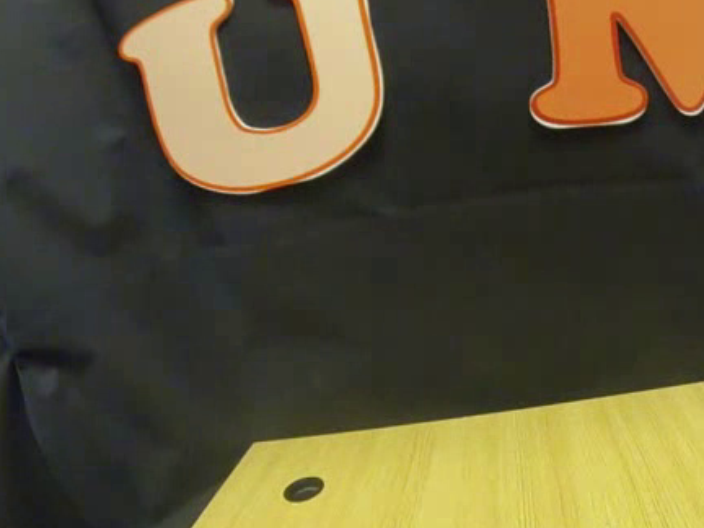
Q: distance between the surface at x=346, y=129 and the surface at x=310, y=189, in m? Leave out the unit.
0.079

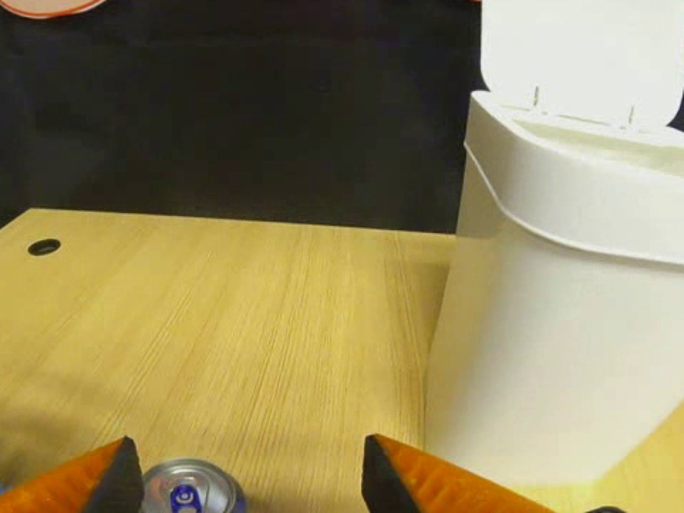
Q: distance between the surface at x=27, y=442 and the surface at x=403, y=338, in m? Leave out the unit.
0.371

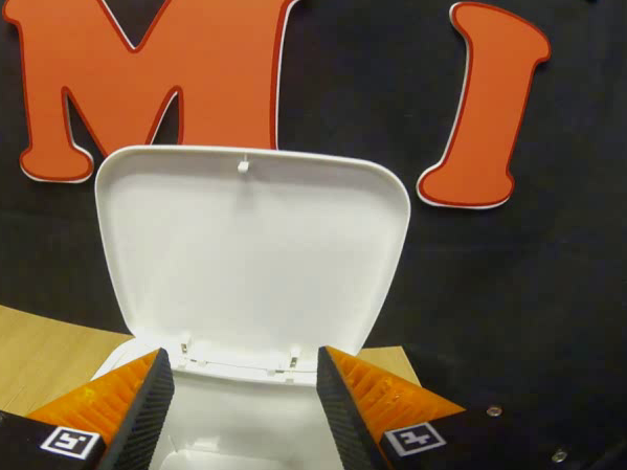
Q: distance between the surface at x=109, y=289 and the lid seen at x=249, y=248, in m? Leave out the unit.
0.355

